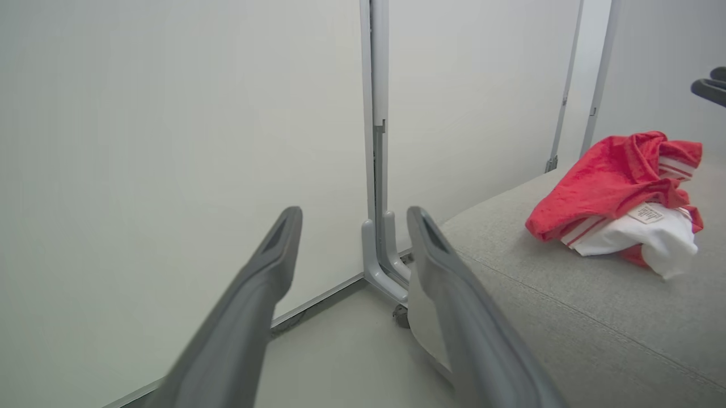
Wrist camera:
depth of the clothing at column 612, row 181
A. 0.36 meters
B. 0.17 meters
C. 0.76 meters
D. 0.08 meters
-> A
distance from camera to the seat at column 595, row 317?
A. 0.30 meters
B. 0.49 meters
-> A
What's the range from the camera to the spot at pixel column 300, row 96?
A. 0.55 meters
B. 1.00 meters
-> A
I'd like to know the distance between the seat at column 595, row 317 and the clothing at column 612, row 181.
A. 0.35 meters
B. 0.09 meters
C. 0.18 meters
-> C
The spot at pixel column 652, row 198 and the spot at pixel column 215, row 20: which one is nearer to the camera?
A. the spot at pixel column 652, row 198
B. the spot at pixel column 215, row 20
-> A
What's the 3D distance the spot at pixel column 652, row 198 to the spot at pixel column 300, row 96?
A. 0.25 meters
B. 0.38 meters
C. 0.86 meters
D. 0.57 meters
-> D
